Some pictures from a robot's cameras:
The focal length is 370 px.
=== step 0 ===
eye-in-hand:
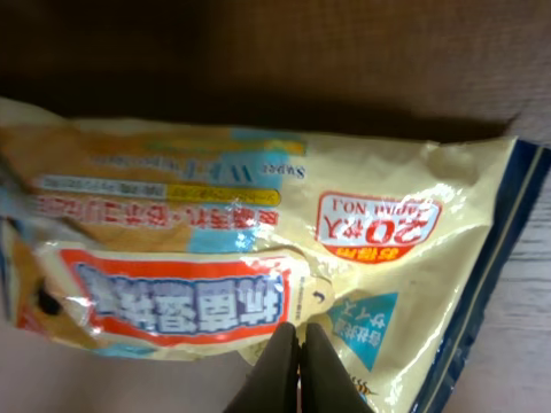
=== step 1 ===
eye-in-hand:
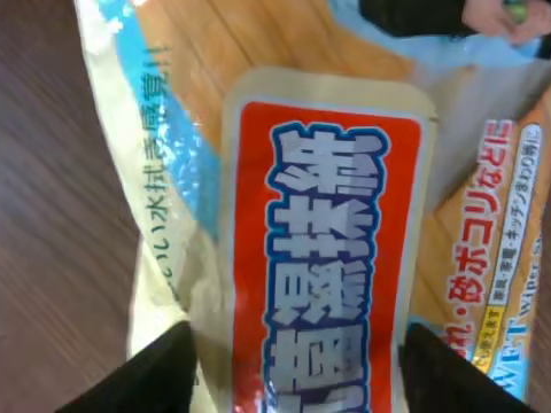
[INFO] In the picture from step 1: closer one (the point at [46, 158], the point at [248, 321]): point at [248, 321]
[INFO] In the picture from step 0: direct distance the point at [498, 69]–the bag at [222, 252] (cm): 10.0
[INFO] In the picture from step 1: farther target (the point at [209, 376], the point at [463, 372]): point at [209, 376]
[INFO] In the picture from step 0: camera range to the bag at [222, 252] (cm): 12.3
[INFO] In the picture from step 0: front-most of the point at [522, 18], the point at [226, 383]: point at [522, 18]
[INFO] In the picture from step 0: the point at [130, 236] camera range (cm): 12.3
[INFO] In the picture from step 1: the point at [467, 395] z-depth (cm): 5.9
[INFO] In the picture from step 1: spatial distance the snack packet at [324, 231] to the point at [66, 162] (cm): 9.4
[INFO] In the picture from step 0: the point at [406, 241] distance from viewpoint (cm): 12.1
